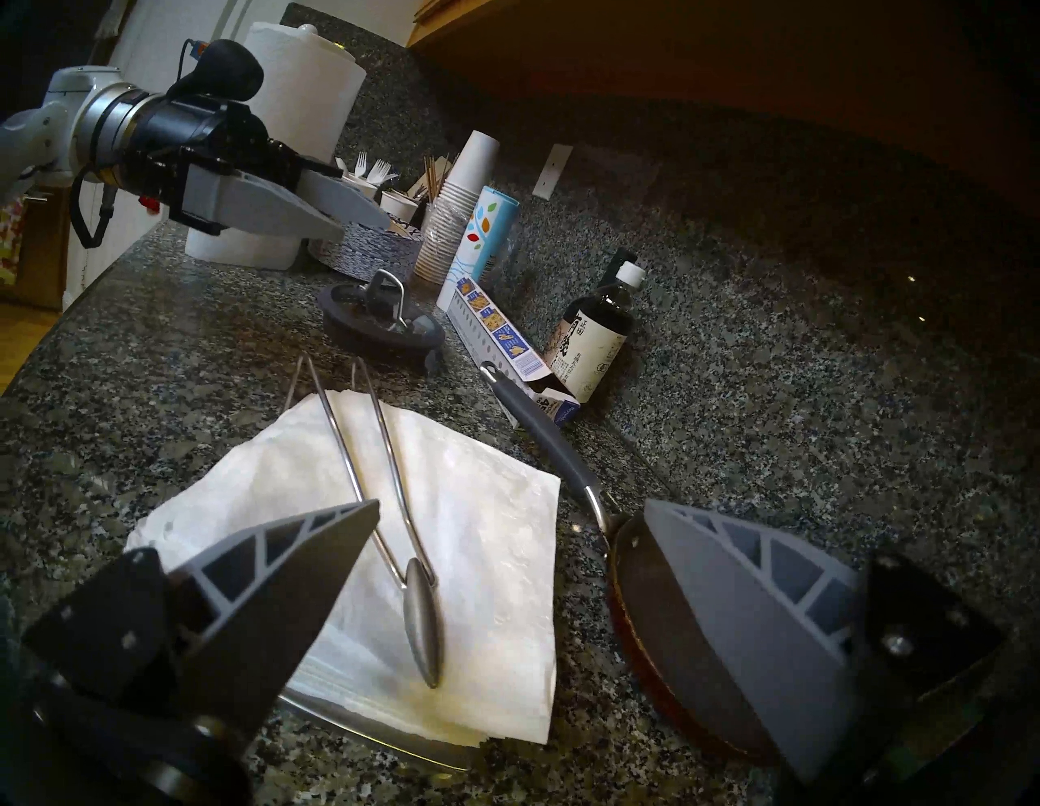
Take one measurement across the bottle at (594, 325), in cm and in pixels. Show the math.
Real span ≈ 6.6 cm
Edges: (576, 314), (623, 343)
Span in pixels = sqrt((623 - 576)^2 + (343 - 314)^2) = 55 px
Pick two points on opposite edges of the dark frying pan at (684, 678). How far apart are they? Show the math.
Real span ≈ 29.3 cm
Edges: (522, 390), (732, 757)
Span in pixels = sqrt((732 - 522)^2 + (757 - 390)^2) = 423 px
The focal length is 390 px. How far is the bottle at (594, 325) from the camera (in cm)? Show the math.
Depth = focal length * real span / span in pixels = 390 * 6.6 / 55 = 46.8 cm
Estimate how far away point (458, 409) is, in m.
0.416
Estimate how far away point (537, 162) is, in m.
0.810
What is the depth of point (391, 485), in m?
0.220
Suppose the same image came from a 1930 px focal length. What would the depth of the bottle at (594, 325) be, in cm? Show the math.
Depth = focal length * real span / span in pixels = 1930 * 6.6 / 55 = 231.6 cm
